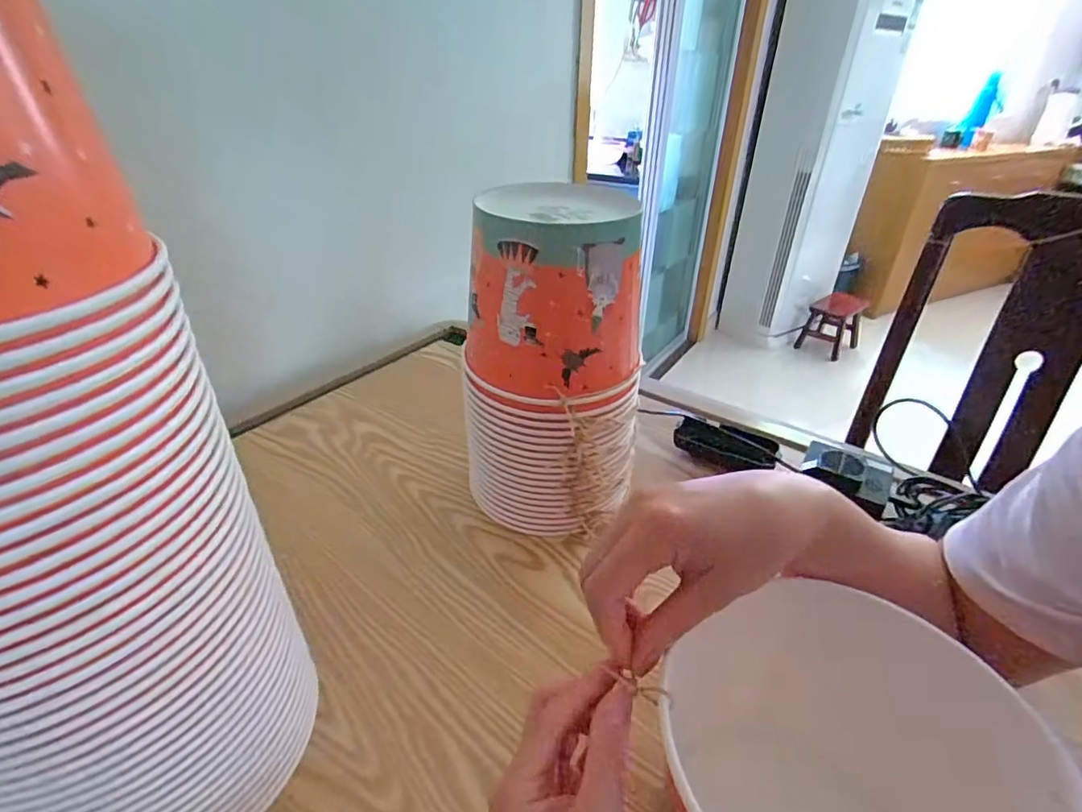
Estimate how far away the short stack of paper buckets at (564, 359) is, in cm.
46.4
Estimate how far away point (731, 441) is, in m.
0.56
